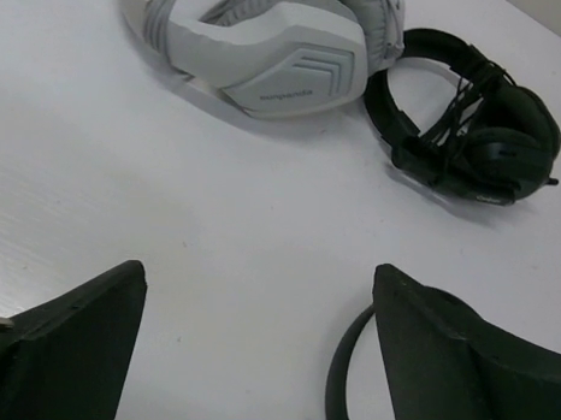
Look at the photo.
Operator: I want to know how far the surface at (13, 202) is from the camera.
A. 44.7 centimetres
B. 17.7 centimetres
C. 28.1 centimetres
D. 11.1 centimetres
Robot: C
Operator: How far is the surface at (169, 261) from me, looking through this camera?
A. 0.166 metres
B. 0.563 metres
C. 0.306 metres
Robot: C
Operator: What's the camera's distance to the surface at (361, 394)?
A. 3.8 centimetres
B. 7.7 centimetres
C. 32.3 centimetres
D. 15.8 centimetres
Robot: C
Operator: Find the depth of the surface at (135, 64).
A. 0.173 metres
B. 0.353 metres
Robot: B
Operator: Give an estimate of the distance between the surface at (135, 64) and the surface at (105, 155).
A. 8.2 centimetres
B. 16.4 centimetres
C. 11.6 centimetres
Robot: A
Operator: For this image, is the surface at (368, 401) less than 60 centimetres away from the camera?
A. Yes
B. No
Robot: A
